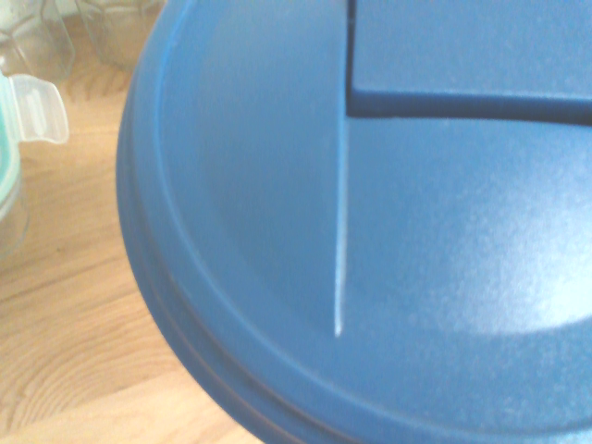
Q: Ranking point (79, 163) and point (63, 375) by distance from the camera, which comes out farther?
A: Point (79, 163)
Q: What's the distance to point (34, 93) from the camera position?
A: 29.8 cm
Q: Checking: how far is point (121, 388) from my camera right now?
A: 28.8 cm
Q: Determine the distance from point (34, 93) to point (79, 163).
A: 6.2 cm
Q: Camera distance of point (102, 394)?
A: 28.7 cm
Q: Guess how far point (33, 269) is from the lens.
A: 31.8 cm
